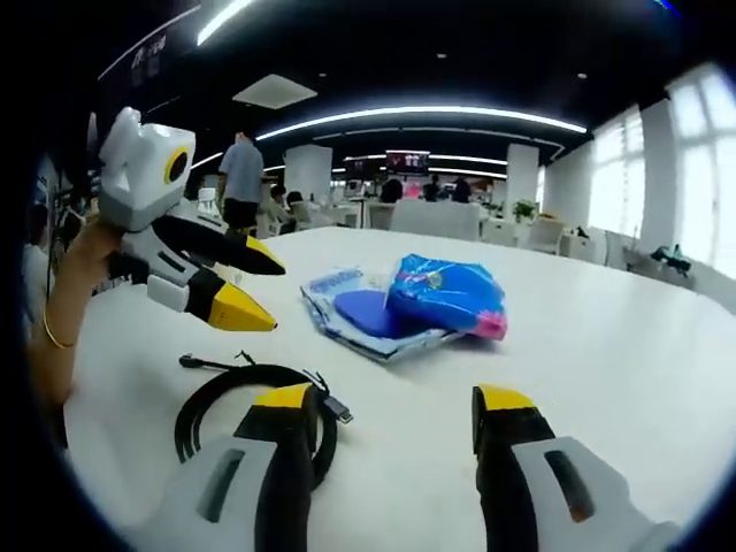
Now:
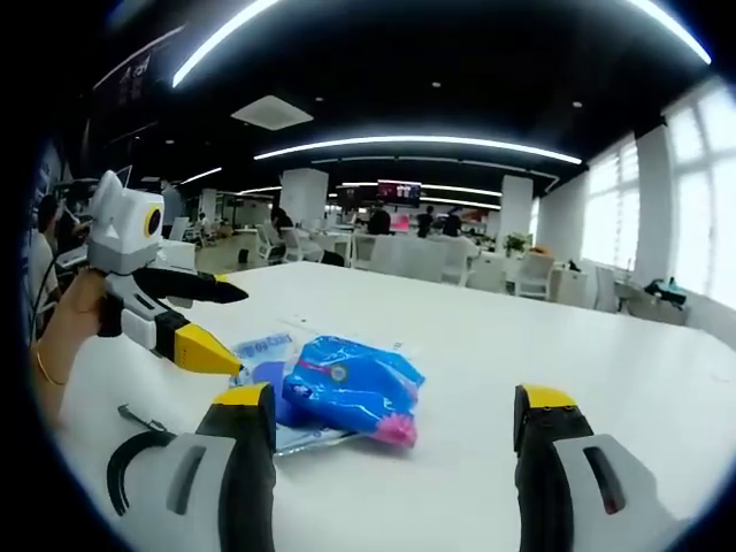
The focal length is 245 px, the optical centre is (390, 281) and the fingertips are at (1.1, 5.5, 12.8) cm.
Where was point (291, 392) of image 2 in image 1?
[399, 298]
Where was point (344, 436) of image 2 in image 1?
[444, 335]
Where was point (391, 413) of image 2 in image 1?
[484, 310]
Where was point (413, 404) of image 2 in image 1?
[502, 298]
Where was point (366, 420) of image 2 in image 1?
[466, 315]
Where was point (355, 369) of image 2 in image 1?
[450, 275]
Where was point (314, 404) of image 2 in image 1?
[421, 305]
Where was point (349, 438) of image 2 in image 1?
[450, 336]
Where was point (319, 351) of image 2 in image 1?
[413, 265]
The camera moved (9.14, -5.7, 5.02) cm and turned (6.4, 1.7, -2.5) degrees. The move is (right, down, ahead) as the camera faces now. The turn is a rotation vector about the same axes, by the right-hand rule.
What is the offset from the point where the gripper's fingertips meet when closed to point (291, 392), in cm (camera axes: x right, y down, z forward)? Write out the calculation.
In image 1: (399, 298)
Lens distortion: too large to triangulate
Estimated depth ≈ 19.6 cm
Right of the camera ≈ -9.1 cm
Down from the camera ≈ 10.3 cm
From the fingertips = (right, down, depth) - fingertips = (-9.1, 10.3, 19.6) - (1.1, 5.5, 12.8) = (-10.2, 4.8, 6.8) cm
Between the fingers? no
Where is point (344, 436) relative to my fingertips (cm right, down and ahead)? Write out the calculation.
In image 1: (444, 335)
Lens distortion: too large to triangulate
Estimated depth ≈ 18.9 cm
Right of the camera ≈ -4.2 cm
Down from the camera ≈ 14.3 cm
From the fingertips = (right, down, depth) - fingertips = (-4.2, 14.3, 18.9) - (1.1, 5.5, 12.8) = (-5.3, 8.8, 6.1) cm
Between the fingers? no
